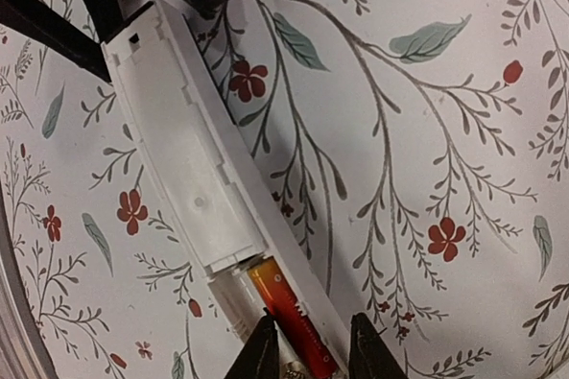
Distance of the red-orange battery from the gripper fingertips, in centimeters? 1.5
